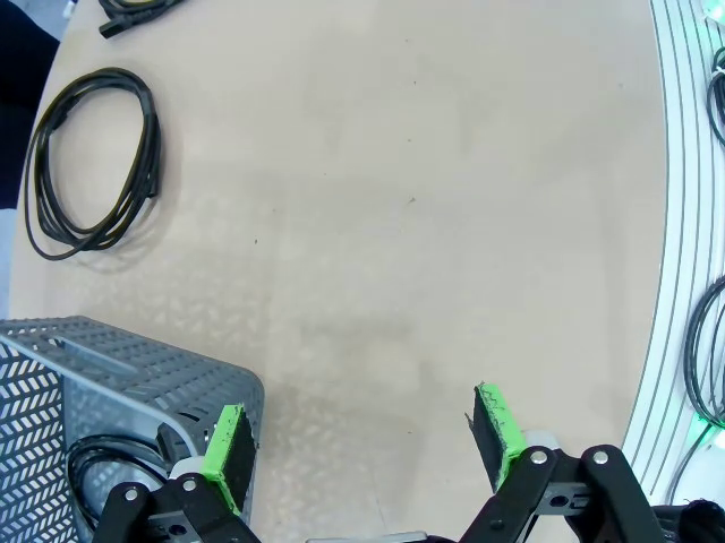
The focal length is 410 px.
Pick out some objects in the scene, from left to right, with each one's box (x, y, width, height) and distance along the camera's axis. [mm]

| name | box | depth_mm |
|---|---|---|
| gray plastic basket | [0, 317, 264, 226] | 305 |
| coiled black cable | [24, 68, 138, 192] | 276 |
| coiled black cable | [66, 434, 104, 97] | 301 |

